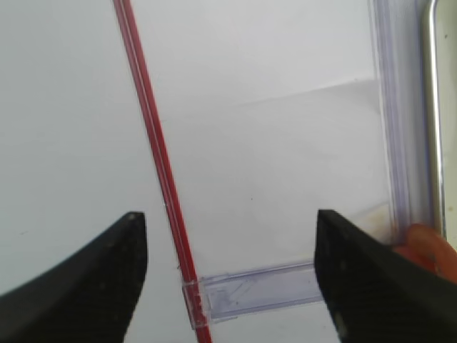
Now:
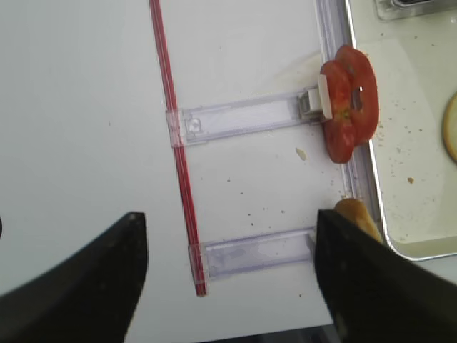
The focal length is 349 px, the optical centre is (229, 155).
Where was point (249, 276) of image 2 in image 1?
out of view
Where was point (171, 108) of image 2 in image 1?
[186, 273]
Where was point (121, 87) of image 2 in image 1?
hidden
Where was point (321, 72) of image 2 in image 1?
hidden
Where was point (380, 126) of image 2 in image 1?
out of view
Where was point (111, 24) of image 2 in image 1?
[96, 170]
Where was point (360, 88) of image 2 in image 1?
out of view
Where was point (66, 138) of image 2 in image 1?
hidden
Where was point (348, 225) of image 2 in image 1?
on the gripper
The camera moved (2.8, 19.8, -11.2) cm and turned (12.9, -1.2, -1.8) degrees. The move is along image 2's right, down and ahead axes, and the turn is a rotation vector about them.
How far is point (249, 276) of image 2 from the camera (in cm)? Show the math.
Match in image 1: out of view, so can't triangulate
Depth by eye ≈ 35.8 cm
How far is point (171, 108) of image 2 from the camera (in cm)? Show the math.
Match in image 1: (186, 273)
Lens distortion: small
Corrected for the turn = (186, 273) rotated by (-12.9, 1.2, 1.8) degrees = (184, 368)
Parallax in y = 368 - 108 = 260 px
Pixels from centre = 368 - 155 = 213 px
Depth = (focal length · move down - pixels from centre · move ahead) / parallax = (349 · 19.8 - 213 · (-11.2)) / 260 = (6910.2 - (-2385.6)) / 260 = 9295.8 / 260 = 35.8 cm
